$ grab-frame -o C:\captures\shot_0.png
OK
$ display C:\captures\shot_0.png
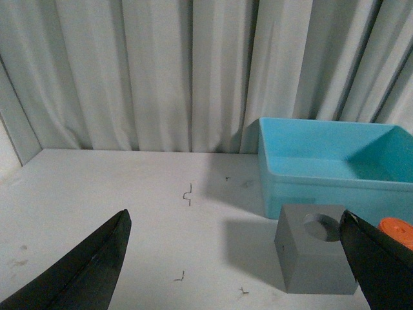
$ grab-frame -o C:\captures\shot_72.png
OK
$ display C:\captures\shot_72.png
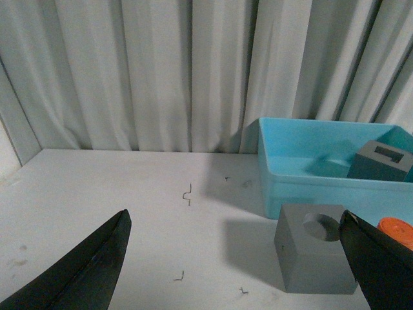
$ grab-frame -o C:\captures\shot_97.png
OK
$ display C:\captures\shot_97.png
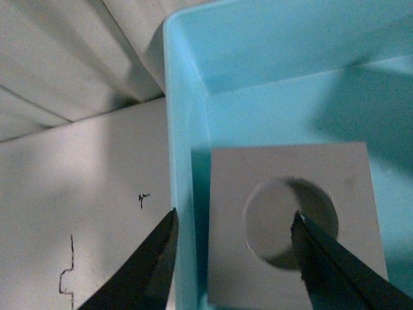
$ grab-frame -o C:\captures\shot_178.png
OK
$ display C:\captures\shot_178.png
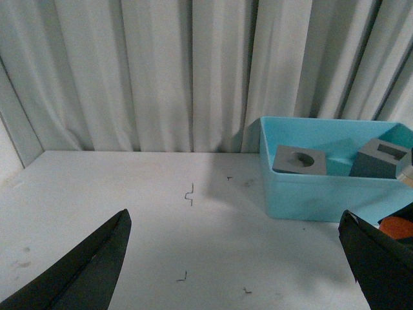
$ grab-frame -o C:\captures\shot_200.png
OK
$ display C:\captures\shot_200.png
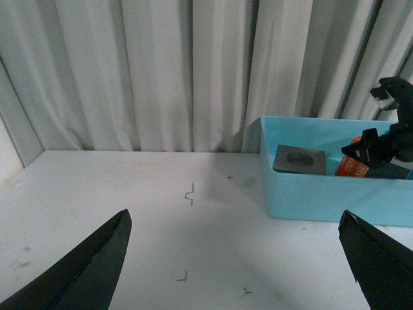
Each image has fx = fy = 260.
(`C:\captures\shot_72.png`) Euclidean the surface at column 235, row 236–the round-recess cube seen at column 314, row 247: 14.7 cm
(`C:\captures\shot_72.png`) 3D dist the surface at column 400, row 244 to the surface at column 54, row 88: 65.2 cm
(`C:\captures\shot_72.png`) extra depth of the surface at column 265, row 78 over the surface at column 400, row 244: 45.3 cm
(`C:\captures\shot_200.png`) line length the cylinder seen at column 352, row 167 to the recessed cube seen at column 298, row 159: 9.0 cm
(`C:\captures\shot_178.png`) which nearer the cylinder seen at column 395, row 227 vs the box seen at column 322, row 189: The cylinder
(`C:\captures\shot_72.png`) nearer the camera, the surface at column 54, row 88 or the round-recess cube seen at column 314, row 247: The round-recess cube seen at column 314, row 247
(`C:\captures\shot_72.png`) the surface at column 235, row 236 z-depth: 42.8 cm
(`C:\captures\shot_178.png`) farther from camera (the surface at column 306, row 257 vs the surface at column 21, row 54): The surface at column 21, row 54
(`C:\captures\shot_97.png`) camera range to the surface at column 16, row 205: 28.3 cm
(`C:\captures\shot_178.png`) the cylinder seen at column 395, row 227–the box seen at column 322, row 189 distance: 10.7 cm
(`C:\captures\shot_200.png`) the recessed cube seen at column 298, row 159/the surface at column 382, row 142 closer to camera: The surface at column 382, row 142
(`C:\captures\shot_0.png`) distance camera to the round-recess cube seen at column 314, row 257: 30.4 cm
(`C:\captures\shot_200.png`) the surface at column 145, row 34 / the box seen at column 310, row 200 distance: 42.8 cm
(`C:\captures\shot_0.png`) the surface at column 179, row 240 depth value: 42.1 cm
